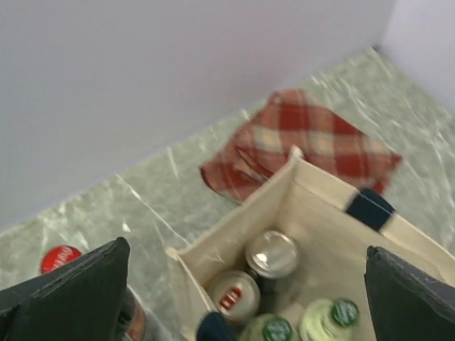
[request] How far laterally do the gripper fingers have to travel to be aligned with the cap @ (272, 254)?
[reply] right by 1.4 cm
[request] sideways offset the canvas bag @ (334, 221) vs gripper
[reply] right by 7.1 cm
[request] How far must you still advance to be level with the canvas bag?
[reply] 15.6 cm
